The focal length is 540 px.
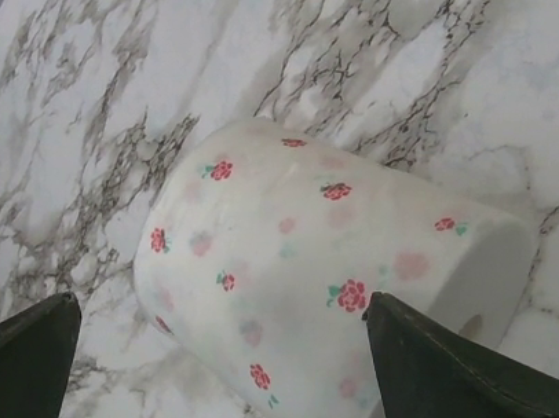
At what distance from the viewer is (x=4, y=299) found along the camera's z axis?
20.11 inches

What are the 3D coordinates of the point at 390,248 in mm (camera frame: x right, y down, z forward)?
(32, 12, 160)

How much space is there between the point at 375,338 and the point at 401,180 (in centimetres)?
6.1

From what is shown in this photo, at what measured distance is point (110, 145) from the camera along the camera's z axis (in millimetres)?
415

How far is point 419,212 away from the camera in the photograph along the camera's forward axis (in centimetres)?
16.6

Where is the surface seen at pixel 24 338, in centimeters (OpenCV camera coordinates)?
(-5.4, 2.8, 11.0)

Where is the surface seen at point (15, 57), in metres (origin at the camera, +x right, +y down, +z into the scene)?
(-0.267, -0.154, 0.535)

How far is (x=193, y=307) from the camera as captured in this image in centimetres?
19.2

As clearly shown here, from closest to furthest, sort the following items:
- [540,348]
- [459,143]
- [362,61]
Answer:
[540,348]
[459,143]
[362,61]

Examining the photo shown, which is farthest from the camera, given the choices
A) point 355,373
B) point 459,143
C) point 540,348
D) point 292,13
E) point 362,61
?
point 292,13

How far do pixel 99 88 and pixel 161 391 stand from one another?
9.57 inches

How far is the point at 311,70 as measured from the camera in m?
0.301

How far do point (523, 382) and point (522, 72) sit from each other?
0.179 meters

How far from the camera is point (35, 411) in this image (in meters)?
0.115

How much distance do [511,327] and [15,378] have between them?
0.191 m

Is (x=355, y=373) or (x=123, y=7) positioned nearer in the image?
(x=355, y=373)

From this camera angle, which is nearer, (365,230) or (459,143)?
(365,230)

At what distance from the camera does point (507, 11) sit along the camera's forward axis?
0.239 metres

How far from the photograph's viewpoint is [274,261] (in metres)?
0.173

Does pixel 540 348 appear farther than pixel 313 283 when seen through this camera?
Yes

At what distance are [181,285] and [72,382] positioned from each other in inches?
11.36

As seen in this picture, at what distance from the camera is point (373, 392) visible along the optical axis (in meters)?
0.148

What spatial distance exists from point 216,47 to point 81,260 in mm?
204
